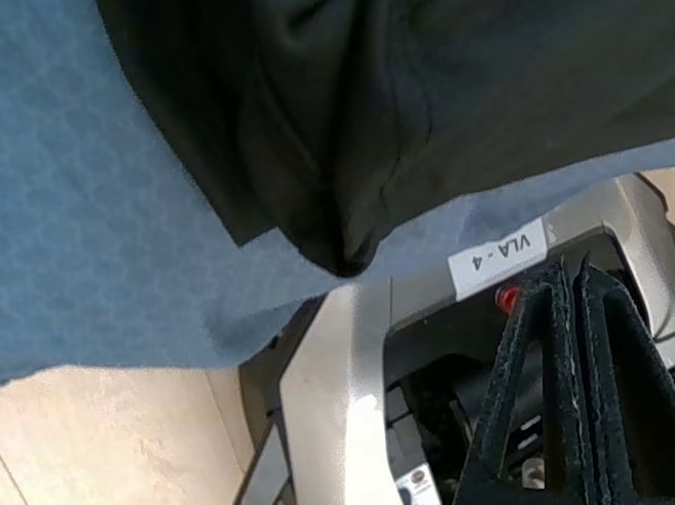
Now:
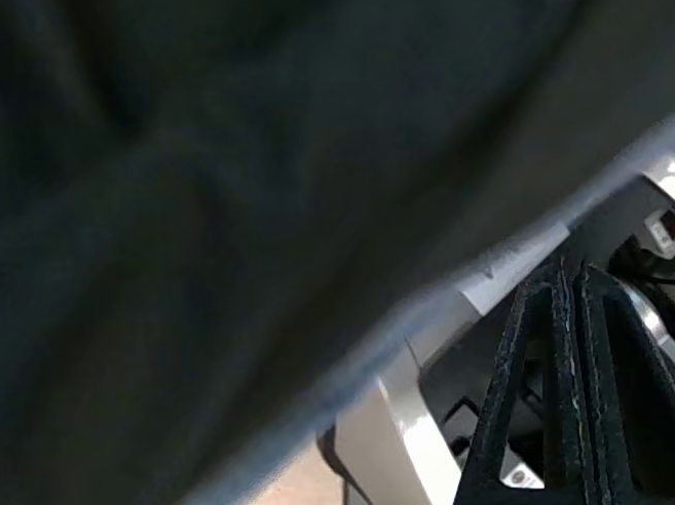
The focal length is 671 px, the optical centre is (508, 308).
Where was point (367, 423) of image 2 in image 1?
[322, 365]
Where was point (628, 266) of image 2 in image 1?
hidden
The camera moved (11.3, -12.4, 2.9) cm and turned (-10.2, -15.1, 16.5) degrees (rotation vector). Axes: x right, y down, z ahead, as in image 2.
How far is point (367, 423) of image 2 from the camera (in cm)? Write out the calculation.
In image 1: (322, 365)
Lens distortion: small
Corrected for the turn = (322, 365) rotated by (10.2, 15.1, -16.5) degrees = (508, 270)
Shift in y = 270 - 423 = -153 px
Pixels from centre = 270 - 308 = -38 px
Depth = (focal length · move down - pixels from centre · move ahead) / shift = (671 · (-12.4) - (-38) · 2.9) / (-153) = (-8320.4 - (-110.2)) / (-153) = -8210.2 / (-153) = 53.7 cm
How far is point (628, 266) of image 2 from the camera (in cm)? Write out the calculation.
In image 1: hidden, so can't triangulate
Estimated depth ≈ 72.6 cm
